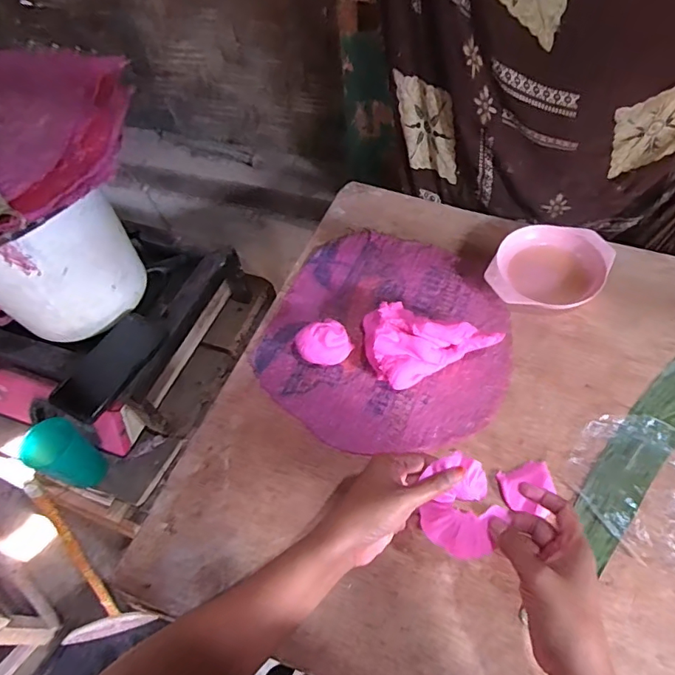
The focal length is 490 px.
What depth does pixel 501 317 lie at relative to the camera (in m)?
0.647

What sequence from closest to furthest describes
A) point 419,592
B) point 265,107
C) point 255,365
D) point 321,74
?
1. point 419,592
2. point 255,365
3. point 321,74
4. point 265,107

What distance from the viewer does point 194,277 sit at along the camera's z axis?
81.6 cm

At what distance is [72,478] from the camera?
2.534 ft

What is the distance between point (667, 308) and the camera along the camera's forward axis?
0.641 metres

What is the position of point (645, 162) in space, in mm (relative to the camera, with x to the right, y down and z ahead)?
(411, -233, 619)

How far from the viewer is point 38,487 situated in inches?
31.85

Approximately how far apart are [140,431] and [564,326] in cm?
67.6

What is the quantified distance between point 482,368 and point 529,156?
0.312 m

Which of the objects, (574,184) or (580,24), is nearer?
(580,24)

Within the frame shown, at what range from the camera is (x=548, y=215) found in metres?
0.730

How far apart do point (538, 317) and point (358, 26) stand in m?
0.477

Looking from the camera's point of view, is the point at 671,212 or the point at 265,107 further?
the point at 265,107

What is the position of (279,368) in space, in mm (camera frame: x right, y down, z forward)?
(-72, 39, 624)

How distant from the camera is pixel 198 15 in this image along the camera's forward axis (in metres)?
0.872

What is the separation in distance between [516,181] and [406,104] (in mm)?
194

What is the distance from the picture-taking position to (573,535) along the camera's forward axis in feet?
1.251

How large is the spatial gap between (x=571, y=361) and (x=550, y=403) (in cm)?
7.2

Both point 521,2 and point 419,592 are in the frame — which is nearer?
point 419,592

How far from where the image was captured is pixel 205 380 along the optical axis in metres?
0.895

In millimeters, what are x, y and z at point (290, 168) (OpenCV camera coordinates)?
(-92, -346, 1007)

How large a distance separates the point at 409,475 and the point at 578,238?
1.508 feet

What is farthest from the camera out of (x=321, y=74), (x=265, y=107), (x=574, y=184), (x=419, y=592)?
(x=265, y=107)
